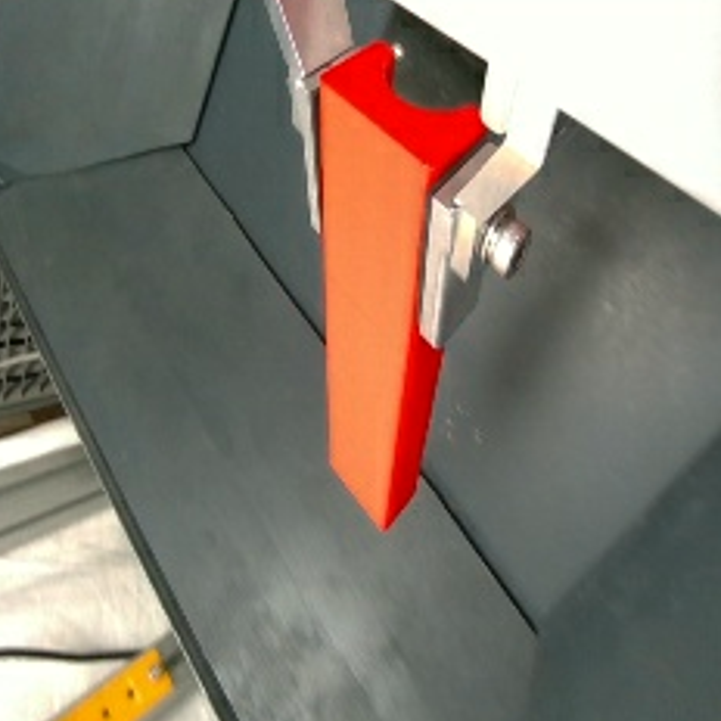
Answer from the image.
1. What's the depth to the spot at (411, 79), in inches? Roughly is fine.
The spot at (411, 79) is at a depth of 15 in.
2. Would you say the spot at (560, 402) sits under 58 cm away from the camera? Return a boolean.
true
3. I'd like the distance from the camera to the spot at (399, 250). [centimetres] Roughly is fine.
The depth of the spot at (399, 250) is 13 cm.
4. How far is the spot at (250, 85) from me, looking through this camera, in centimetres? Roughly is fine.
From the viewpoint of this photo, the spot at (250, 85) is 48 cm away.
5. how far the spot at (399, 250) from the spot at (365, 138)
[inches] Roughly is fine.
The spot at (399, 250) and the spot at (365, 138) are 1 in apart.
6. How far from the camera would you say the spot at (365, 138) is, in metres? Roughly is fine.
Along the camera's viewing axis, the spot at (365, 138) is 0.12 m out.
